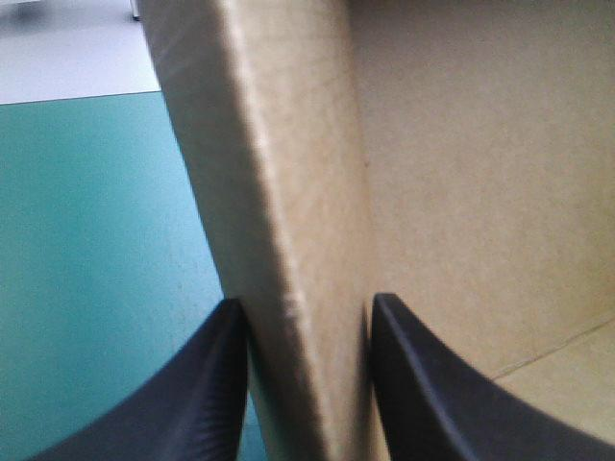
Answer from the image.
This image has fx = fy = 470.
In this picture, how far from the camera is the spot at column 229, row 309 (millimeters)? 108 mm, roughly.
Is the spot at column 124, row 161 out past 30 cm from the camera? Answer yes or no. Yes.
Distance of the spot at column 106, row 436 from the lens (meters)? That's 0.06 m.
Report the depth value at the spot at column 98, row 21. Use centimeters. About 60 cm from the camera.
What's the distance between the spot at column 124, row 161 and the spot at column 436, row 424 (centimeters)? That's roughly 49 cm.
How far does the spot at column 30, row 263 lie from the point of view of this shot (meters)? That's 0.44 m.
